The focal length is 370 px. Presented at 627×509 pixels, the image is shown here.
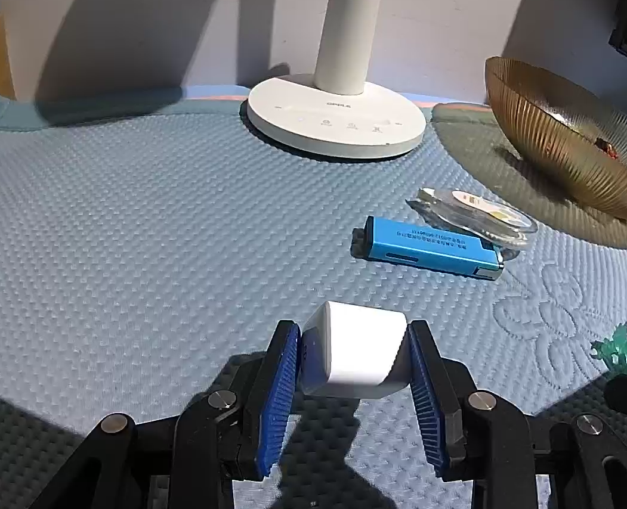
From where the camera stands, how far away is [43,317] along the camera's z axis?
0.455 feet

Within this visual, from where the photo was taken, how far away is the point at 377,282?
0.182 m

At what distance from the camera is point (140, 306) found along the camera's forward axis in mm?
154

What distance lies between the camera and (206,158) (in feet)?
0.780

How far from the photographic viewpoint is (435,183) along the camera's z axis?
0.253 m

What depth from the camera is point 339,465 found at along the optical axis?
0.117 meters

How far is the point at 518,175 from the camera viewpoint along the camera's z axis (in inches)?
11.07

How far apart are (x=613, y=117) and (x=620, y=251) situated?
0.245m

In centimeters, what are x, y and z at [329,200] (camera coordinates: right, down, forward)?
(0.9, -3.3, 22.3)

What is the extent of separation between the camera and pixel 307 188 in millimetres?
228

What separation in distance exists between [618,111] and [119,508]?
22.01 inches

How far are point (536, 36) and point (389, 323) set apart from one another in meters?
0.473

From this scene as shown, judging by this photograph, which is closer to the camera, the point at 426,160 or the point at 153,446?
the point at 153,446

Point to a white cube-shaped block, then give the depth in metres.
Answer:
[357, 357], 0.103 metres

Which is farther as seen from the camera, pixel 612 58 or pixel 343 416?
pixel 612 58

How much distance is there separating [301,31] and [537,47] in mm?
318

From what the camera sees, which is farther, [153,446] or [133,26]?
[133,26]

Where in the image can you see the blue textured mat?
(85, 226)

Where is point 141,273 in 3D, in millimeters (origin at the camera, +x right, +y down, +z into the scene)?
(-85, 10, 166)
